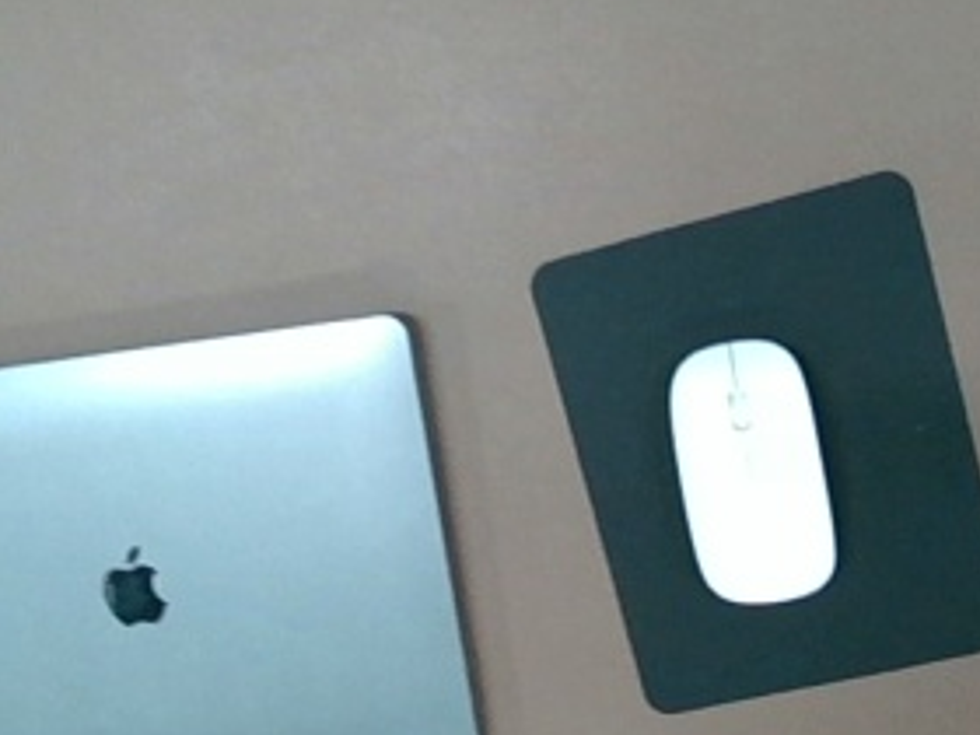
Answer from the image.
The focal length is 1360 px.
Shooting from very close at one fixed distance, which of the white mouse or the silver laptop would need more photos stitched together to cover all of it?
the silver laptop
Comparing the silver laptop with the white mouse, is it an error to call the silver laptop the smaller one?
yes
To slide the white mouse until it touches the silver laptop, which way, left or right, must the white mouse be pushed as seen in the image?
left
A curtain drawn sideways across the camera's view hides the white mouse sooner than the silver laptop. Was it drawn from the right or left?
right
